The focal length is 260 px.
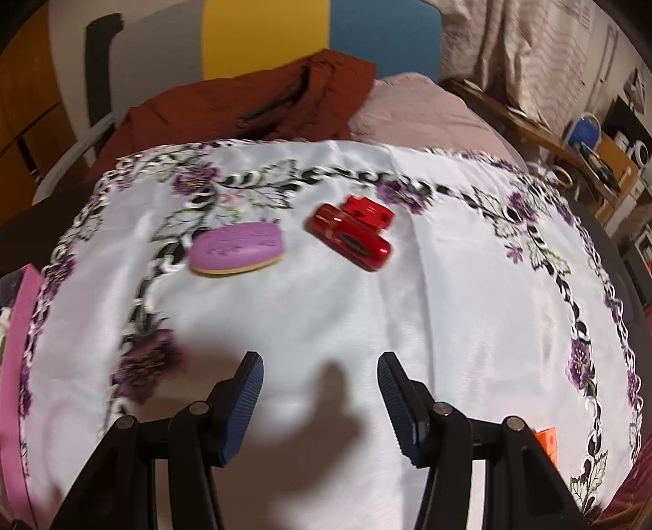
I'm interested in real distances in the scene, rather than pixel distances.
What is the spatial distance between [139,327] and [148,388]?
49 mm

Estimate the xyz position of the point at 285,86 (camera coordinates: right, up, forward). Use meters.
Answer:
(-0.090, 0.418, 0.503)

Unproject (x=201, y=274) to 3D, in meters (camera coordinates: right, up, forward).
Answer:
(-0.098, -0.006, 0.190)

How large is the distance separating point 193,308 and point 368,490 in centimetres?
16.8

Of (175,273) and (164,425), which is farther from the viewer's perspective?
(175,273)

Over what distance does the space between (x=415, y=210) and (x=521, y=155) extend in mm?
871

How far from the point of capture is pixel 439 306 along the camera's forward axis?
192mm

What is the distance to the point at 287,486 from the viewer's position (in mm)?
107

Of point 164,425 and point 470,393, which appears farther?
point 470,393

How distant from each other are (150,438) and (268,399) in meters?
0.09

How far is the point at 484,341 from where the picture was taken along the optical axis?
17.7 centimetres

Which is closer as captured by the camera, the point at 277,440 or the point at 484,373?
the point at 277,440

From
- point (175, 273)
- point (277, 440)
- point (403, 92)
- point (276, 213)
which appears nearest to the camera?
point (277, 440)

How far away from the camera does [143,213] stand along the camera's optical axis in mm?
232

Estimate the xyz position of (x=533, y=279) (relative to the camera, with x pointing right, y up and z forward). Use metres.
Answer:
(0.231, -0.010, 0.224)

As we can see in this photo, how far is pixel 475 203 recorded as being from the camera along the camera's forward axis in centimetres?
28.9

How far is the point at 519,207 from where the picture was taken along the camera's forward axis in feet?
0.99

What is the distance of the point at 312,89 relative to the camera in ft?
1.48

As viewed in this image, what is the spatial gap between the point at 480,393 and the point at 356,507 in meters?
0.12

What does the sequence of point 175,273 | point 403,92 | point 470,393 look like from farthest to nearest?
1. point 403,92
2. point 175,273
3. point 470,393

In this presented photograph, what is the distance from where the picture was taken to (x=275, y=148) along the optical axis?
317 mm

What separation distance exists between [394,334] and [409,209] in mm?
142

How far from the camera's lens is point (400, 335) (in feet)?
0.58
